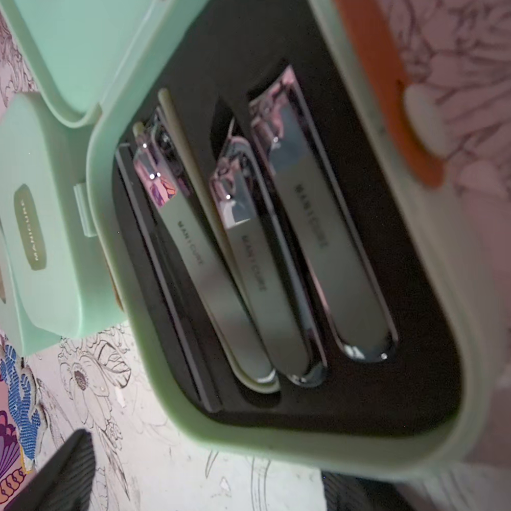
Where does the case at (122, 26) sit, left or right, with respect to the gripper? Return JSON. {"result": "left"}
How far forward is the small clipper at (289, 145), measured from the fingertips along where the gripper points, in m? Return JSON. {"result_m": 0.009}
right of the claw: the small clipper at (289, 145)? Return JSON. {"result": true}
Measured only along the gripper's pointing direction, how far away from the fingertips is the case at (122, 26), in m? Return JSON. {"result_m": 0.061}
